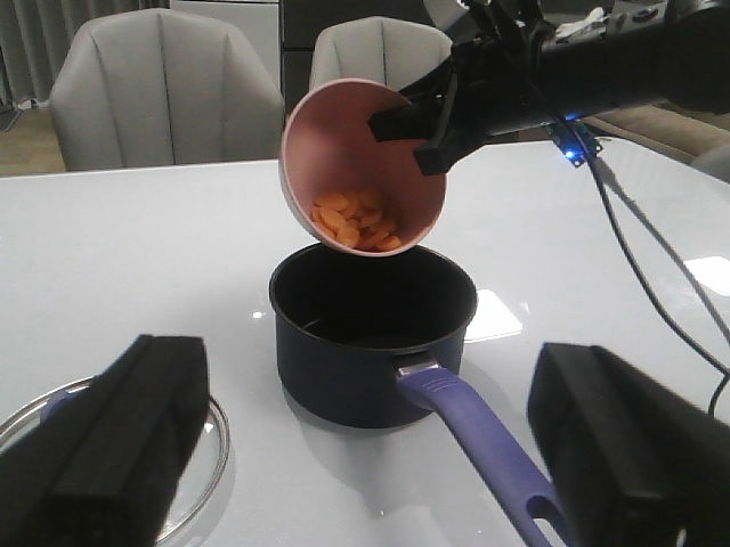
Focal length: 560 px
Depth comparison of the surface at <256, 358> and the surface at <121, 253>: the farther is the surface at <121, 253>.
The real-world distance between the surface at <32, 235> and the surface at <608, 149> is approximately 0.978 m.
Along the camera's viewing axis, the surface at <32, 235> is 0.675 m out.
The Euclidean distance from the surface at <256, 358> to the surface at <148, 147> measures 0.971 m.
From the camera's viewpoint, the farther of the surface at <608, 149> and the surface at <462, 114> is the surface at <608, 149>.
